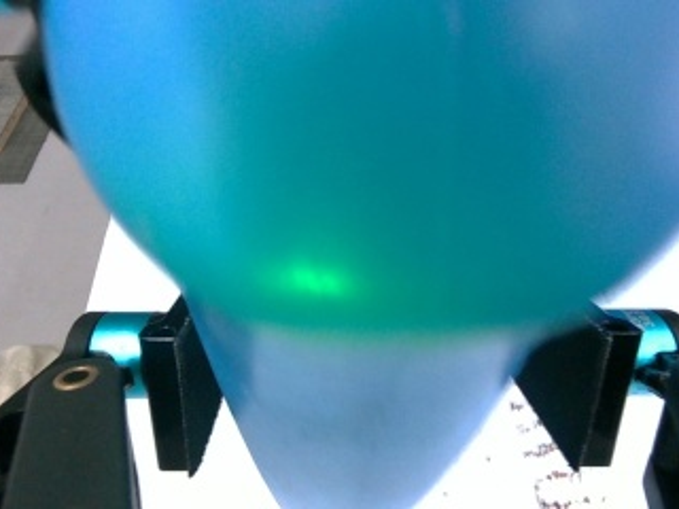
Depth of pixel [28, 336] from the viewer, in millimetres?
Approx. 906 millimetres.
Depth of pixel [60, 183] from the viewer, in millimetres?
Approx. 1151 millimetres.
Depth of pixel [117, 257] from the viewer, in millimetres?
Approx. 275 millimetres.
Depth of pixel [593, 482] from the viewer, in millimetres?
Approx. 207 millimetres.
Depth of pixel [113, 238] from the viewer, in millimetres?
Approx. 284 millimetres.
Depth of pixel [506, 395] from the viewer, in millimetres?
Approx. 229 millimetres.
